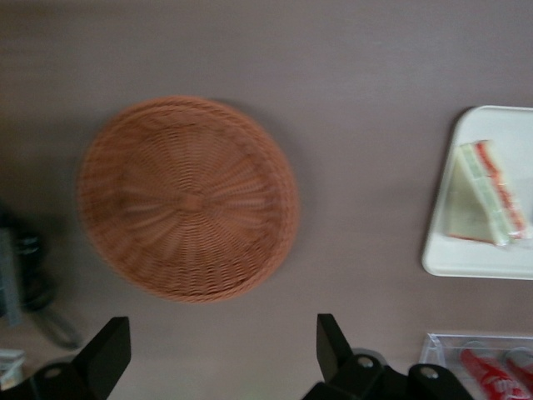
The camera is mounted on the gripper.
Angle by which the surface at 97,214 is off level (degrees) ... 52
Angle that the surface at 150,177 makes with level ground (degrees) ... 1
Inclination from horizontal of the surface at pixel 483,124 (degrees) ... 0
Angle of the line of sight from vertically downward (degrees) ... 20
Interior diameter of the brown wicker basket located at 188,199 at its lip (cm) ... 27.4
